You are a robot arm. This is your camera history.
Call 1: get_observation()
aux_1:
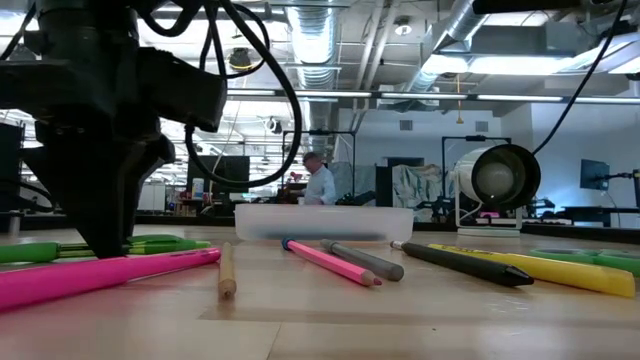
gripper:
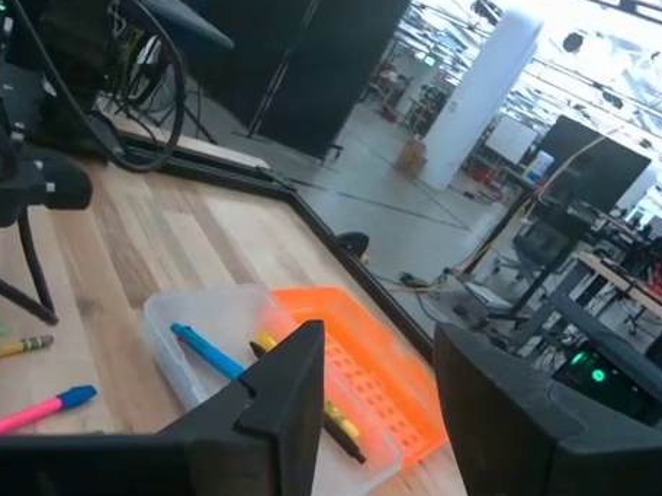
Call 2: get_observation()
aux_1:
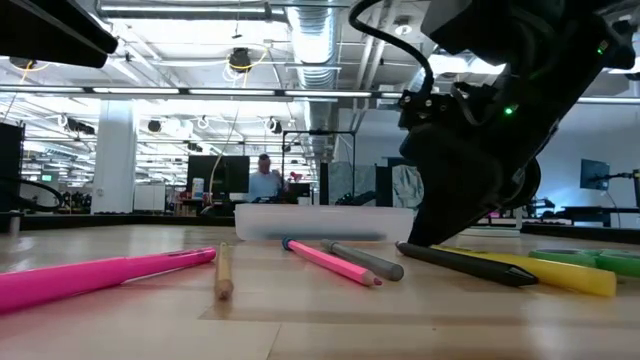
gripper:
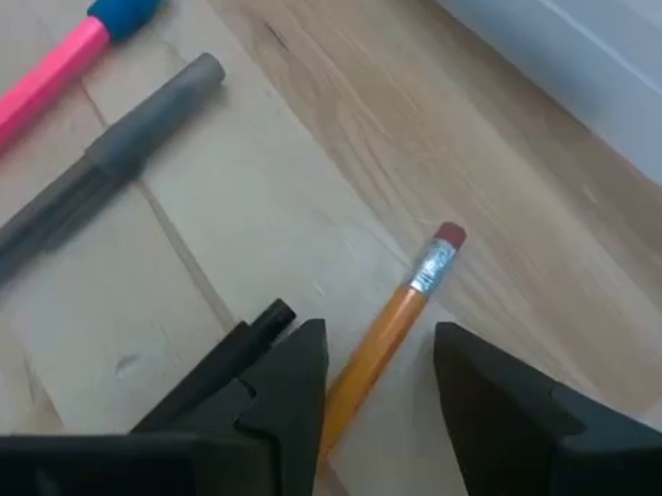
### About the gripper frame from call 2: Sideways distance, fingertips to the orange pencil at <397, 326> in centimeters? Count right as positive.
0.3

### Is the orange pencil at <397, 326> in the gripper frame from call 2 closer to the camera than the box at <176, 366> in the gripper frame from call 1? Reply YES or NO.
YES

